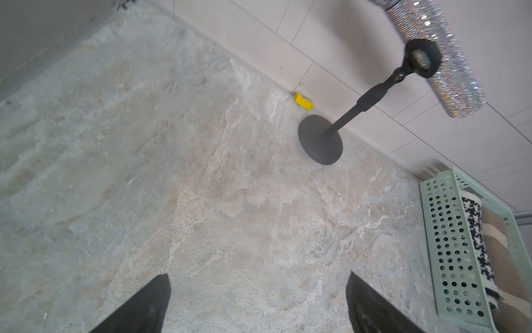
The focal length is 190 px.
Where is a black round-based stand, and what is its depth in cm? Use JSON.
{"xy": [324, 148], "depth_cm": 38.5}
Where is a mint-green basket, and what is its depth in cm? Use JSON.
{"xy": [462, 307], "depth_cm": 33.6}
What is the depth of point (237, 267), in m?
0.252
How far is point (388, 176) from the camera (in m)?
0.463
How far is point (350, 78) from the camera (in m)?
0.395
